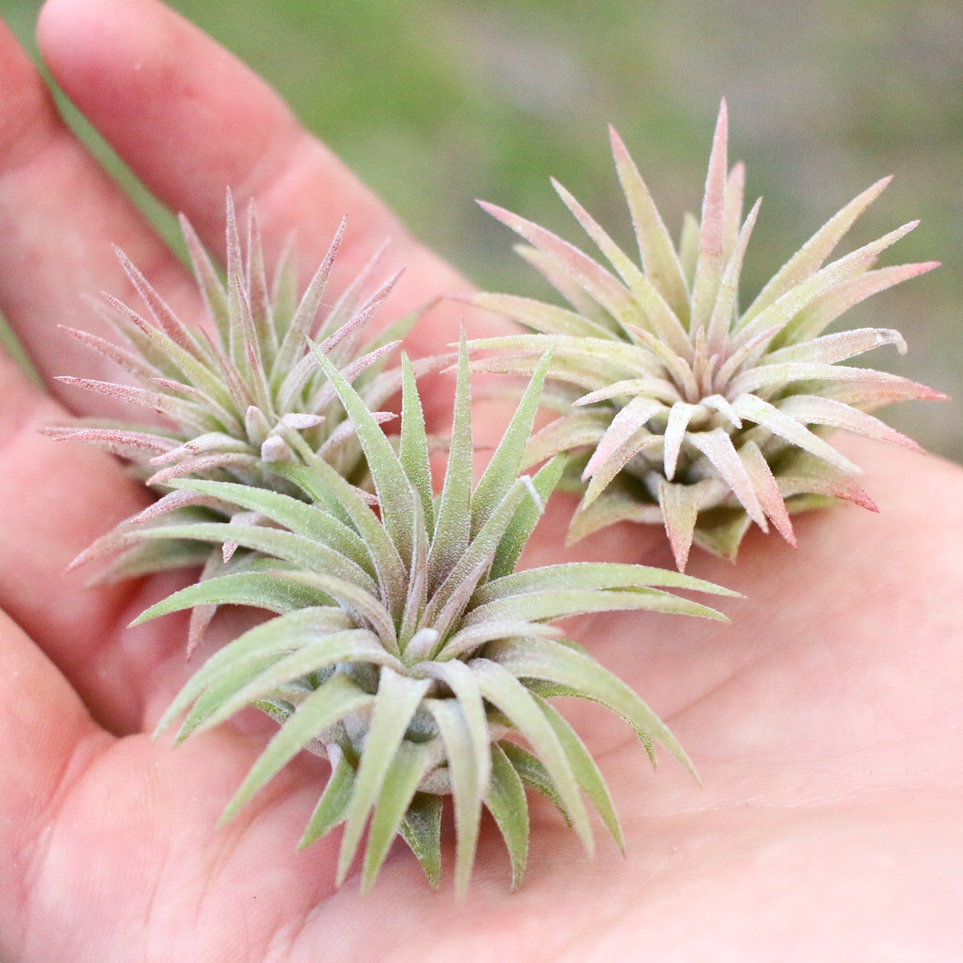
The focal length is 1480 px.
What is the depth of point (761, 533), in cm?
19.0
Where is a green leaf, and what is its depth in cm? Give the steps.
Pixel: (585, 604)
Edge pixels: (465, 616), (723, 616)
Size in the image = 723 − 465 = 258 px
Real size ≈ 2.5 cm
Distance = focal length × real size / size in the image = 1480 × 2.5 / 258 = 14.3 cm
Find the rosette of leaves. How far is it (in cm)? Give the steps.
Pixel: (417, 640)
Edge pixels: (210, 481), (619, 842)
Size in the image = √((619 − 210)² + (842 − 481)²) = 546 px
Real size ≈ 5.5 cm
Distance = focal length × real size / size in the image = 1480 × 5.5 / 546 = 14.9 cm
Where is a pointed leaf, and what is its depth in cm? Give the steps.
Pixel: (379, 754)
Edge pixels: (338, 883), (404, 677)
Size in the image = √((404 − 338)² + (883 − 677)²) = 216 px
Real size ≈ 2.0 cm
Distance = focal length × real size / size in the image = 1480 × 2.0 / 216 = 13.7 cm
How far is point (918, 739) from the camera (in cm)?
16.5
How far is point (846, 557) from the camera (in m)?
0.186
